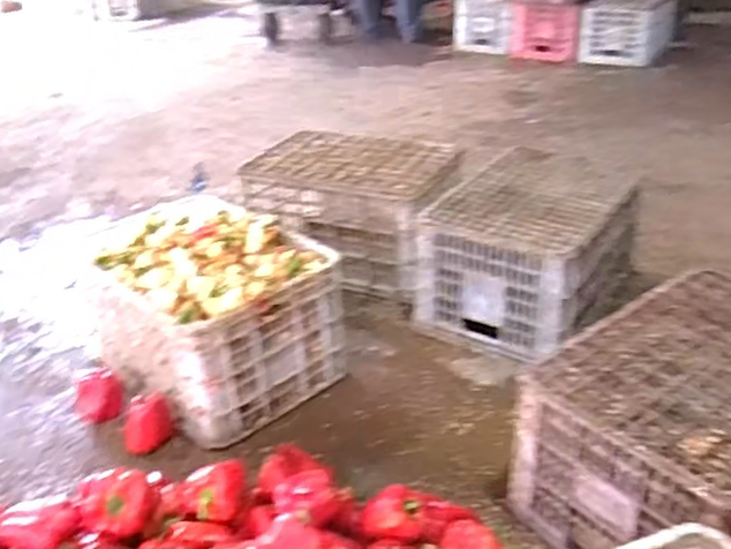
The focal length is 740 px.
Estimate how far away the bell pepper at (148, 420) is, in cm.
135.1
